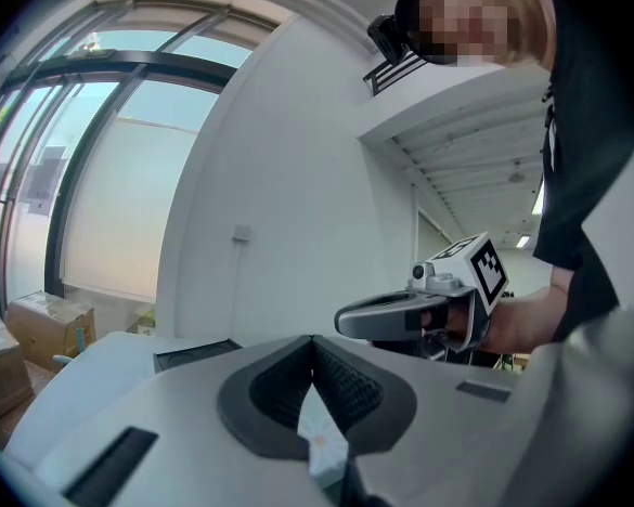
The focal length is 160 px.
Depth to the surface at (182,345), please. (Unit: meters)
0.475 meters, roughly.
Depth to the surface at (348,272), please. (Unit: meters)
1.245 meters, roughly.
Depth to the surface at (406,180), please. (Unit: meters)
1.916 meters, roughly.
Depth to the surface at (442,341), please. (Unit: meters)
0.139 meters, roughly.
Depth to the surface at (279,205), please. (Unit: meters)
0.940 meters, roughly.
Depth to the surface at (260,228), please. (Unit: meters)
0.878 meters, roughly.
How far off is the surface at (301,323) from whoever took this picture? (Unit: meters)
About 1.003 meters.
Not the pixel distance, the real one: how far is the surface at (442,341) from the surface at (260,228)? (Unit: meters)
It's about 0.897 meters.
